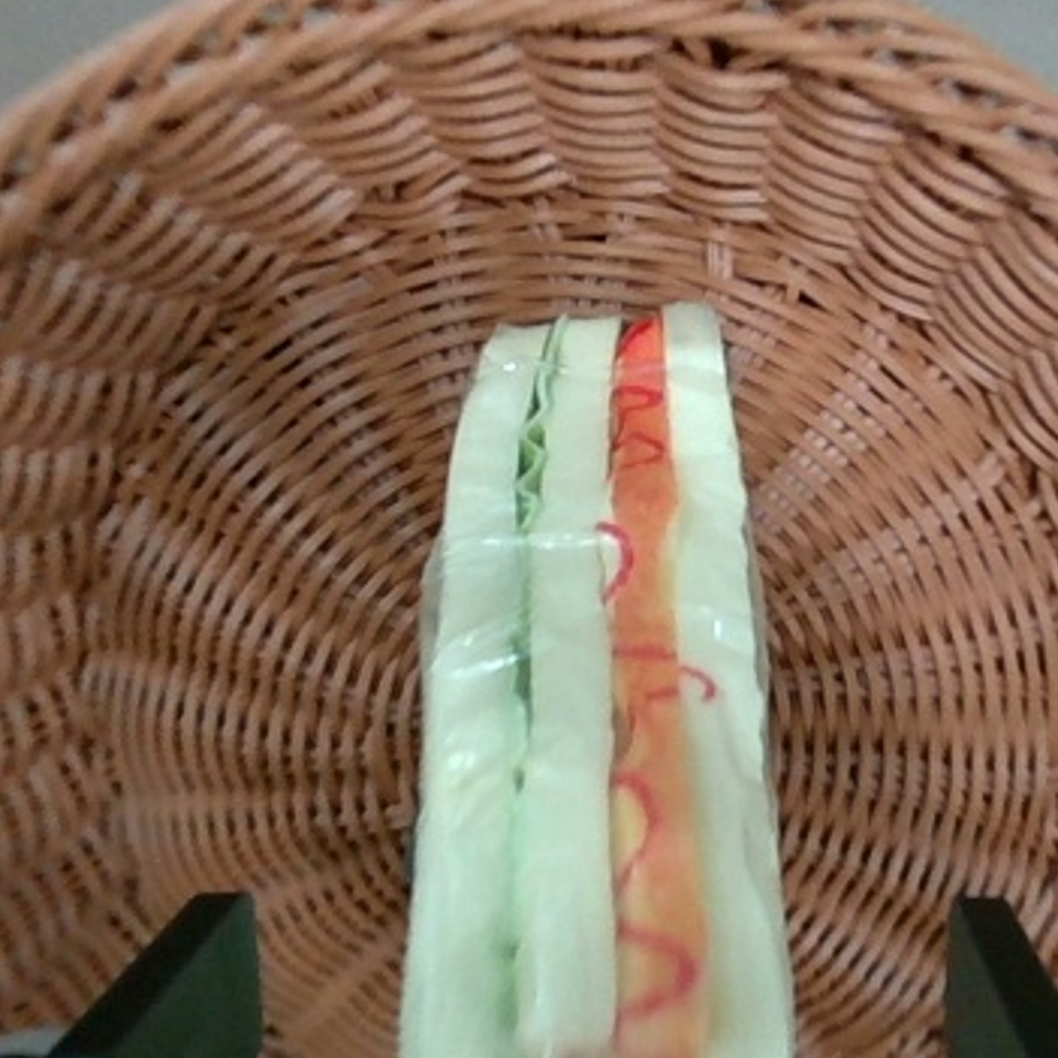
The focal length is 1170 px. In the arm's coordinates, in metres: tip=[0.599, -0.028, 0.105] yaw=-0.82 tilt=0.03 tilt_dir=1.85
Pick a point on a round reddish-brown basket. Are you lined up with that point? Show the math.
Round reddish-brown basket: at (110, 492)
Spot straight below the gripper: (611, 914)
Gap right in the image ≈ -0.114 m
Gap up in the image ≈ 0.049 m
Image right, in the arm's axes = (cos(yaw), sin(yaw)) = (cos(-0.82), sin(-0.82)) = (0.682, -0.731)
Image up, in the arm's axes = (-sin(yaw), cos(yaw)) = (0.731, 0.682)
Move = gap right * image right + gap up * image up = -0.114 * (0.682, -0.731) + 0.049 * (0.731, 0.682) = (-0.042, 0.117) m
Goal = tip + move = (0.599, -0.028) + (-0.042, 0.117) = (0.557, 0.089) m
Distance to move = sqrt((-0.042)^2 + 0.117^2) = 0.124 m
Lined up (within 0.02 m)? 0.124 >= 0.02, so no
